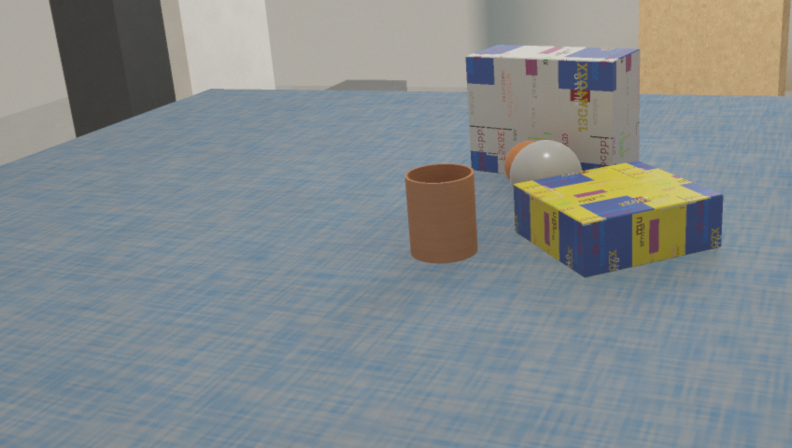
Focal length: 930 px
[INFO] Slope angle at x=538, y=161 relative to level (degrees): 48
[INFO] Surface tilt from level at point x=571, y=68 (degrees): 90
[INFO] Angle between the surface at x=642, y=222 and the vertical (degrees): 0
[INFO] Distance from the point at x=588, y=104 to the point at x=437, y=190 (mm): 206
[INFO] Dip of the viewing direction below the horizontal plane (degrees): 20
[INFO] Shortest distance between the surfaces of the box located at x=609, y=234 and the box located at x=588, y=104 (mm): 57
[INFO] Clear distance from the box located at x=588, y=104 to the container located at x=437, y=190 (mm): 159
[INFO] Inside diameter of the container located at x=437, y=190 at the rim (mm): 46
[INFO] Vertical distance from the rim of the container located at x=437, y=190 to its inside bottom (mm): 57
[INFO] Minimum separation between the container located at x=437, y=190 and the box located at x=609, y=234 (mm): 36
